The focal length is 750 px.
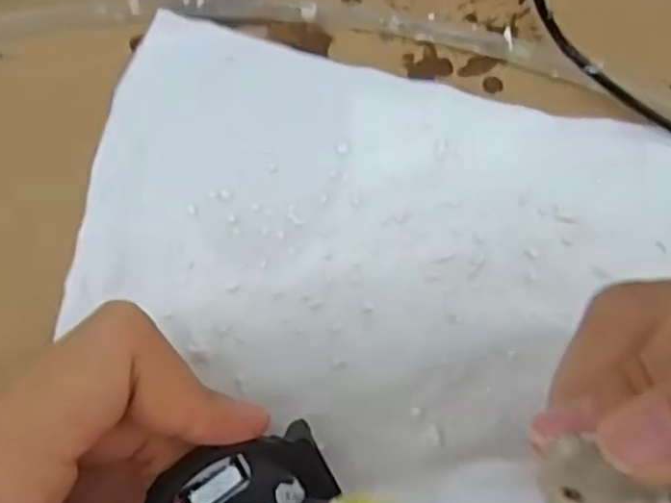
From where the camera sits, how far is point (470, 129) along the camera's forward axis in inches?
8.31

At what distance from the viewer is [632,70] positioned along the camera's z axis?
0.229 metres

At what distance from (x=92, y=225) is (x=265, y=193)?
0.152ft

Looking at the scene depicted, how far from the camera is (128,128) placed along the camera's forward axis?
0.203 metres

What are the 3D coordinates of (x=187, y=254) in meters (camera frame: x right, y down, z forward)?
(-0.040, 0.001, 0.199)

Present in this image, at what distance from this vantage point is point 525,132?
212mm

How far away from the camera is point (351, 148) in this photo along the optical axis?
0.208 meters

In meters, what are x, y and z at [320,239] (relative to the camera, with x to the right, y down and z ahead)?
(-0.004, -0.003, 0.203)

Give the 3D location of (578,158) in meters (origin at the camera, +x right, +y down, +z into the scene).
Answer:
(0.067, -0.026, 0.213)

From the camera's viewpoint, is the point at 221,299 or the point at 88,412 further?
the point at 221,299

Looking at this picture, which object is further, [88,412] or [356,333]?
[356,333]

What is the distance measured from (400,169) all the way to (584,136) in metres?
0.053

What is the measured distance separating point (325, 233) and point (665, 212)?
0.095 m

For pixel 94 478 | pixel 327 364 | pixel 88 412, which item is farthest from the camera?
pixel 327 364

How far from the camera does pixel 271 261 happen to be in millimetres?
201

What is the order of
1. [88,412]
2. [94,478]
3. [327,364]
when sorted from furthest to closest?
1. [327,364]
2. [94,478]
3. [88,412]

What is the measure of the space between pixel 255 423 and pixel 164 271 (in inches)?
2.12

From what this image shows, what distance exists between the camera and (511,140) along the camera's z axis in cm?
21.2

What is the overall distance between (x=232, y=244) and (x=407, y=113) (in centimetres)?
6.1

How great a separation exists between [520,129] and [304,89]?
0.061 meters

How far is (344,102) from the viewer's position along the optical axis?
0.210 meters

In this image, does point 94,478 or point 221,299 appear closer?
point 94,478

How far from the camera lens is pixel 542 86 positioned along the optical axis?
0.220m
